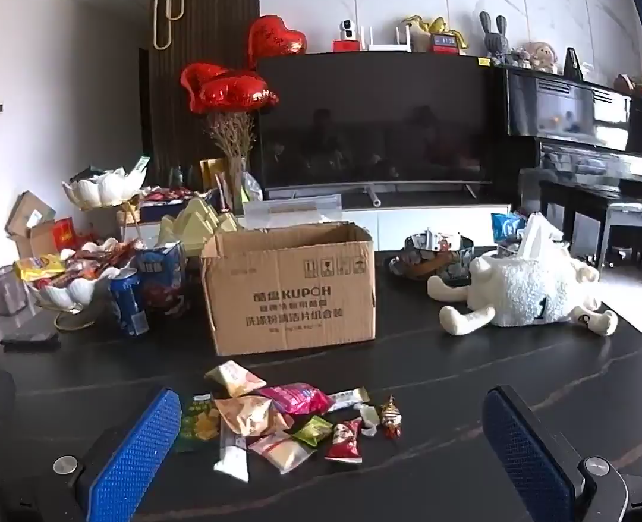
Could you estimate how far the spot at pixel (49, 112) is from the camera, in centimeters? 211.1 centimeters
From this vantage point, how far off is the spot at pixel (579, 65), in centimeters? 146.2 centimeters
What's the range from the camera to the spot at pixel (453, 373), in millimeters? 439 millimeters
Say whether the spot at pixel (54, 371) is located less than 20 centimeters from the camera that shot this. No
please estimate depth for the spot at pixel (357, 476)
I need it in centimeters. 30.1 centimeters
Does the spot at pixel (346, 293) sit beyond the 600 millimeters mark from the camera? No
